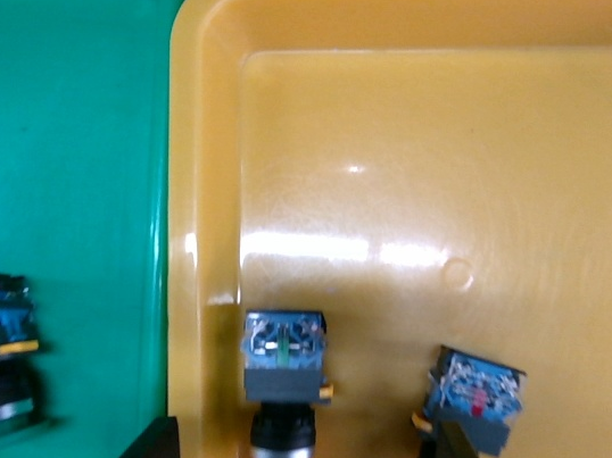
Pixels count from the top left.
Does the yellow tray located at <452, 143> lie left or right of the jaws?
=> Right.
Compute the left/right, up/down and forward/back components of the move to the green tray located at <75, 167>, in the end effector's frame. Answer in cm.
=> Left 12.0cm, then up 10.4cm, then forward 6.6cm.
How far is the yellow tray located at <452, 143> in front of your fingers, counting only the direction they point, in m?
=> 0.067m.
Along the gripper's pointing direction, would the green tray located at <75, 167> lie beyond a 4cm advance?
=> Yes.
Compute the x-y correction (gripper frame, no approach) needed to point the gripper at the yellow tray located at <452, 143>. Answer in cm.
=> Right 6.7cm, then up 11.6cm.
